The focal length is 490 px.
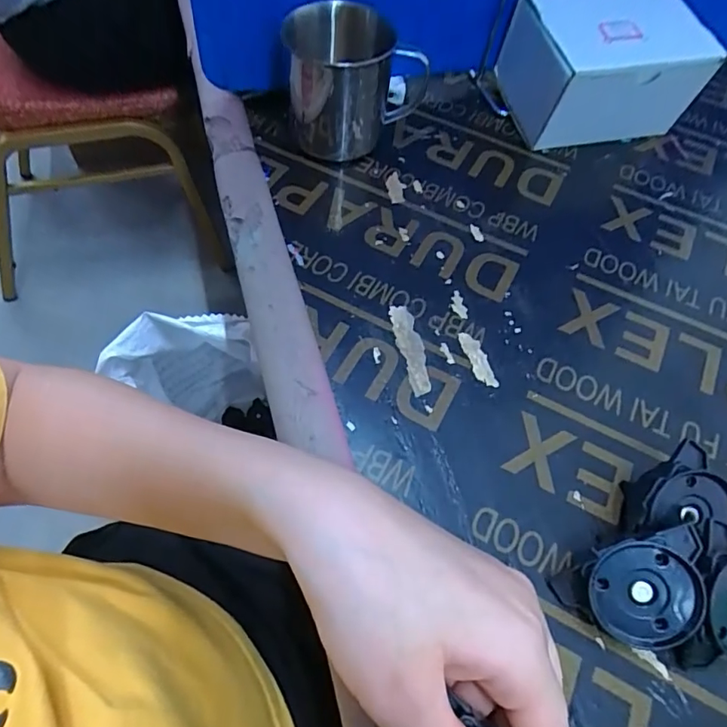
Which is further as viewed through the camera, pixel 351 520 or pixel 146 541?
pixel 146 541

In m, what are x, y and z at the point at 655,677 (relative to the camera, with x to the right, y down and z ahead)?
(0.121, 0.131, 0.206)

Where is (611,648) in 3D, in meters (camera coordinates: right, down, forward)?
(0.106, 0.122, 0.211)

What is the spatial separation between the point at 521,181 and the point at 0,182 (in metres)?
0.979

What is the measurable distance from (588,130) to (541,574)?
0.314 metres

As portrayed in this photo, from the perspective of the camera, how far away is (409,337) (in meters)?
0.284

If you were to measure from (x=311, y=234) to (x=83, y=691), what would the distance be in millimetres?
276

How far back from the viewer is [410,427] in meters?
0.254

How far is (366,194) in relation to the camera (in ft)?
1.118

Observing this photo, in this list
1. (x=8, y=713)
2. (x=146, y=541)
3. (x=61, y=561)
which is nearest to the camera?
(x=8, y=713)

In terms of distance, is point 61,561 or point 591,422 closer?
point 591,422

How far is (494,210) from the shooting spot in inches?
13.33

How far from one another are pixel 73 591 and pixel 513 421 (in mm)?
268

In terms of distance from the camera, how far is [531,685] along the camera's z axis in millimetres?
149

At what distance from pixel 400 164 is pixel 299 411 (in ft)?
0.688

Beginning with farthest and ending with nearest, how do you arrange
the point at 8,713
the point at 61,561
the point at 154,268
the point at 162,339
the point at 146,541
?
the point at 154,268 → the point at 162,339 → the point at 146,541 → the point at 61,561 → the point at 8,713

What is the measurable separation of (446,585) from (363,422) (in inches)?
4.33

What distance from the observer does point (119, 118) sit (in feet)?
2.835

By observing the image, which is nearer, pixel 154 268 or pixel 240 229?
pixel 240 229

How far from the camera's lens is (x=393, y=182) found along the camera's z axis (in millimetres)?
347

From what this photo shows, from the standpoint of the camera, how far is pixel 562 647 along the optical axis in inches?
8.20

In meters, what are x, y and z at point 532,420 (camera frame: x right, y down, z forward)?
(0.089, 0.030, 0.263)

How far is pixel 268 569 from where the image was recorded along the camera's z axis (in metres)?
0.373
